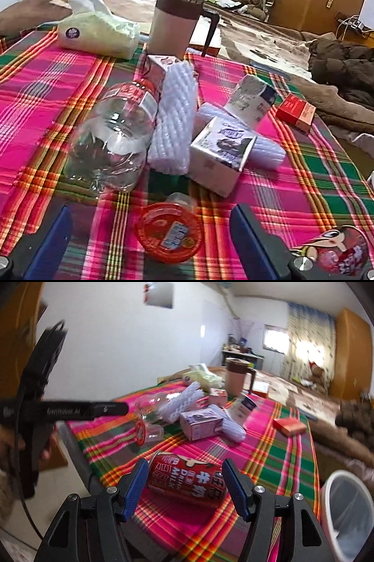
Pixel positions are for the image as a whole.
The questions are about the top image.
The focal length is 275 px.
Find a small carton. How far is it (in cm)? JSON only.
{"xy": [223, 152], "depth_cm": 22.9}
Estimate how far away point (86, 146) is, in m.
0.18
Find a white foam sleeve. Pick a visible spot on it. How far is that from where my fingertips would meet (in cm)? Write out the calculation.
Where the fingertips would meet: at (149, 209), depth: about 13.1 cm
White foam sleeve: at (174, 119), depth: about 22.0 cm
Forward = object depth - fingertip depth = 22.0 - 13.1 = 8.9 cm
Right of the fingertips: about 2.0 cm
Down from the fingertips: about -5.0 cm
Distance = sqrt(forward^2 + right^2 + down^2) = sqrt(8.9^2 + 2.0^2 + (-5.0)^2) = 10.4 cm
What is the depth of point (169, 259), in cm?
16.8
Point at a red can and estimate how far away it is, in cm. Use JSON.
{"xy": [338, 250], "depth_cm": 14.1}
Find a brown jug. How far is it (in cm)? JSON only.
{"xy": [174, 21], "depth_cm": 43.7}
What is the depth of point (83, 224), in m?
0.18
